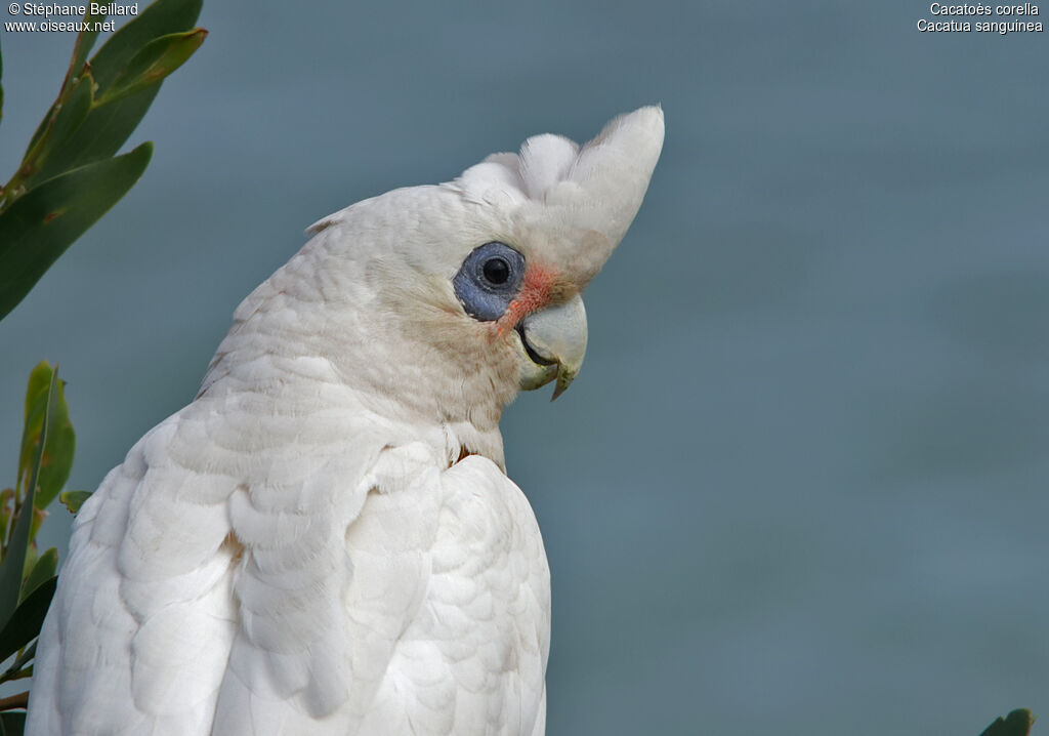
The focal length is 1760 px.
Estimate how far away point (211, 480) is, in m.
0.55
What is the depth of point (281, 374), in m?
0.57
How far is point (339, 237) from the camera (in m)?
0.59
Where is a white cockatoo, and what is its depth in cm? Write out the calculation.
Pixel: (351, 475)
Opposite edges: (158, 732), (645, 107)
Apparent size = √((645 - 158)² + (732 - 107)²) = 792 px
True size ≈ 25.0 cm
Depth = focal length × true size / apparent size = 1760 × 25.0 / 792 = 55.6 cm
